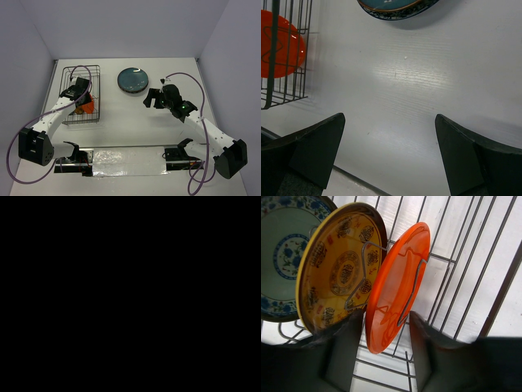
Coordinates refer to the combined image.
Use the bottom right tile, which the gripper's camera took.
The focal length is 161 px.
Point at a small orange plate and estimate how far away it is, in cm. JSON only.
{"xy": [397, 285], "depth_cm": 15.7}
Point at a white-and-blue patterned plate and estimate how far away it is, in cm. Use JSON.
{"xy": [281, 257], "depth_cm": 16.7}
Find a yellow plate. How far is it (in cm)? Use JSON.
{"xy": [340, 265], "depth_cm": 17.2}
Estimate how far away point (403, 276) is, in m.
0.160
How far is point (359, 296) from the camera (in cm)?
23.0
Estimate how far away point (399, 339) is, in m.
0.276
